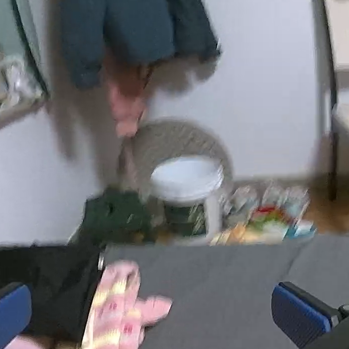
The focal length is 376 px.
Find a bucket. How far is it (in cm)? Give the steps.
Position in the image: (185, 191)
Opposite edges: (156, 196), (220, 196)
Apparent size = 220 − 156 = 64 px
Physical size ≈ 19.8 cm
Depth = focal length × physical size / apparent size = 376 × 19.8 / 64 = 116.3 cm
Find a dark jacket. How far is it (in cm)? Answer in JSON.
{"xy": [125, 0], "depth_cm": 88.8}
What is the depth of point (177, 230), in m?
1.165
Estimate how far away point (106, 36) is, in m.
0.927
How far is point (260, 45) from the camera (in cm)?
122.9
